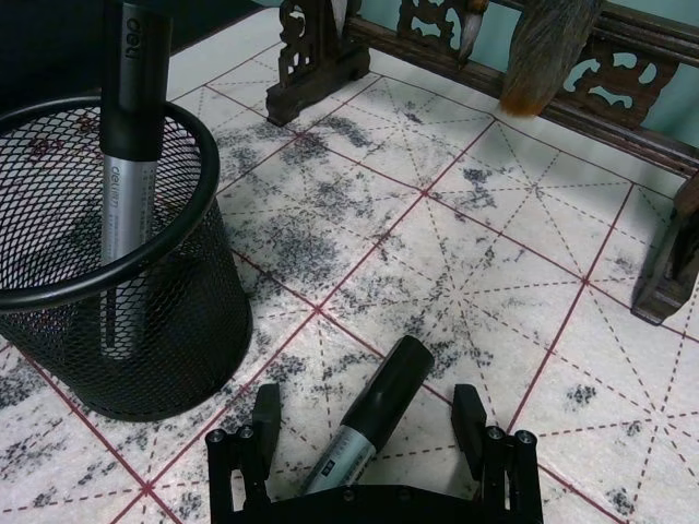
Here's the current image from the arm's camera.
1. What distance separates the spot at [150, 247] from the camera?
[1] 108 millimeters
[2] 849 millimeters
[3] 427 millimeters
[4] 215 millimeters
1
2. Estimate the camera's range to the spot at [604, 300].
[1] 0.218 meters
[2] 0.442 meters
1
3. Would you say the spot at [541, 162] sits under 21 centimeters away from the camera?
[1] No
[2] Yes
1
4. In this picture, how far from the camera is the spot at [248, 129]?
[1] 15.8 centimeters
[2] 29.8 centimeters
2
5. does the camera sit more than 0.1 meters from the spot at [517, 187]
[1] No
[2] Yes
2
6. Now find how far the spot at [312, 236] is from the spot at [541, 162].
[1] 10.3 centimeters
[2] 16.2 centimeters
2
